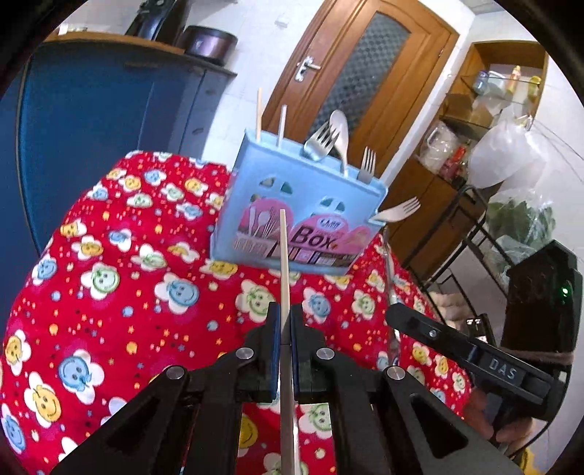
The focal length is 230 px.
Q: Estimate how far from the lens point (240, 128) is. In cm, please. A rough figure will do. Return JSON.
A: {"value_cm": 126}
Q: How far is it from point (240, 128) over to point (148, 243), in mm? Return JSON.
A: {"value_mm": 1299}
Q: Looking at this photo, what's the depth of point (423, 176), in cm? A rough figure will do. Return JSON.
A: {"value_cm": 100}
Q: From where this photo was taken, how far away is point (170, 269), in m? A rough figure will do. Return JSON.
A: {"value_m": 0.20}
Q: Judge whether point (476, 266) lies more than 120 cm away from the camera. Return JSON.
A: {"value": false}
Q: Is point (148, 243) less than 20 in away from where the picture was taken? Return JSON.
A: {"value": true}
